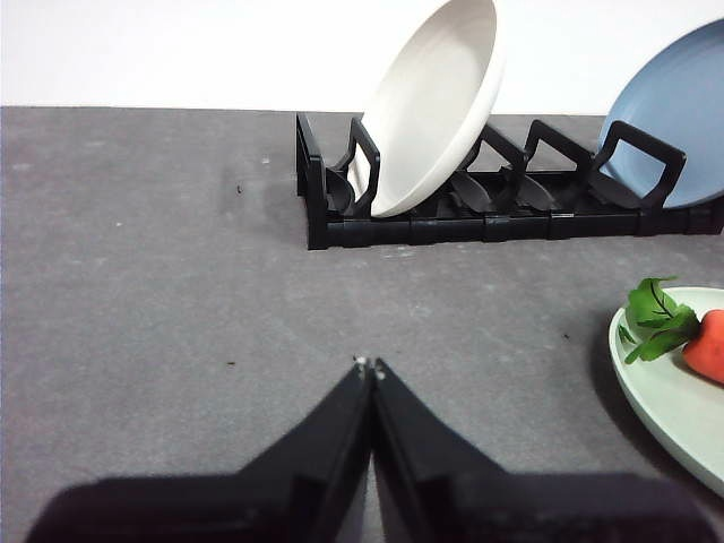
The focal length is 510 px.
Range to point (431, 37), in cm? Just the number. 47.5
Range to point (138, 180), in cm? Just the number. 50.1
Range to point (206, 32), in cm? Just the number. 67.2
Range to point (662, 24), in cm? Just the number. 79.0
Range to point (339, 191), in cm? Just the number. 46.5
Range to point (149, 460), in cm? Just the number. 24.4
